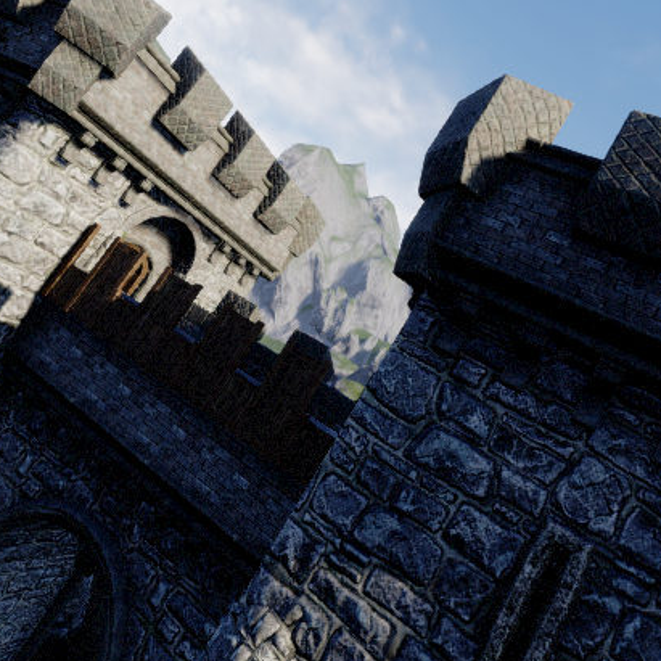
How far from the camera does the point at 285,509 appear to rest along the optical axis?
34.0 ft

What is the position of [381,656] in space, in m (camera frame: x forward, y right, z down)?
(6.41, 0.67, 3.88)

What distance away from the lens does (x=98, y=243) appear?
1492cm

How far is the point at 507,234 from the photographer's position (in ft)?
22.4

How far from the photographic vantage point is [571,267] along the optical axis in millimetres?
6353

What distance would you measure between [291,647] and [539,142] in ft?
24.8

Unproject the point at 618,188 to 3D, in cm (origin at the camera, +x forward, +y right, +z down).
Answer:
(591, 362, -178)

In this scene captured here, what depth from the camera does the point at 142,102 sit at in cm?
1331

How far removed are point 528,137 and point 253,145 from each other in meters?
10.7

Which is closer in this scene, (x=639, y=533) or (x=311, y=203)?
(x=639, y=533)

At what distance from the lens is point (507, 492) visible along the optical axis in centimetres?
636

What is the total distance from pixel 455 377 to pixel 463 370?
0.47 ft

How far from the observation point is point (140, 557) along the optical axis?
11.8 meters

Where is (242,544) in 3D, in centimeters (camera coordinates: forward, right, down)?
(1041, -158, 401)

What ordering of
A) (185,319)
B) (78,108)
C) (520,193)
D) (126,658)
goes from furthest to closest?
(185,319) > (78,108) > (126,658) > (520,193)

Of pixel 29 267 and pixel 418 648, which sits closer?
pixel 418 648

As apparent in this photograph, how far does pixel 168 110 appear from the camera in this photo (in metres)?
13.6

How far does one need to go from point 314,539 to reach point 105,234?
1116 centimetres

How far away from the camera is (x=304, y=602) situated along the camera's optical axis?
695 centimetres

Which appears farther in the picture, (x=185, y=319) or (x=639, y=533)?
(x=185, y=319)

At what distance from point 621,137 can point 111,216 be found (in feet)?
42.6

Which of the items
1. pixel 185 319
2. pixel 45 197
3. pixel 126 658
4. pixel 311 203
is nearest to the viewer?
pixel 126 658

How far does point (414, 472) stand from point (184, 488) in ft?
20.1
